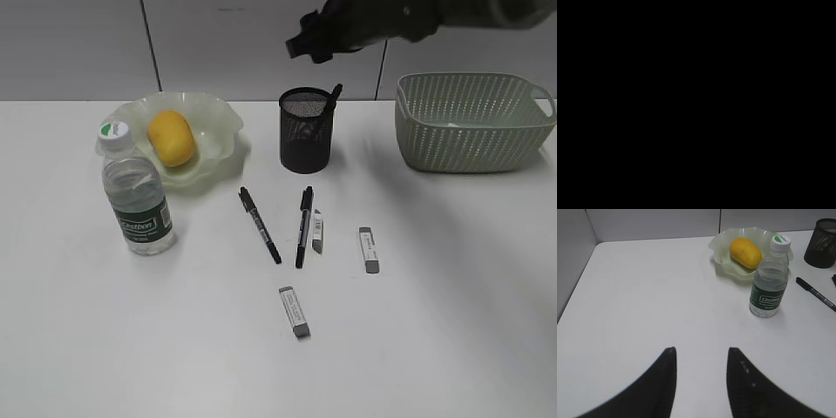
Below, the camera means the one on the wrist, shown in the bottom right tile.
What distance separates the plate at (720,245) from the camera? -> about 59.7 cm
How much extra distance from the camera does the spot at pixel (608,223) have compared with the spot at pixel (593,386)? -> about 28.9 cm
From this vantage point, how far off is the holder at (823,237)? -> about 52.9 cm
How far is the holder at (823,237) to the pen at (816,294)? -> about 14.8 cm
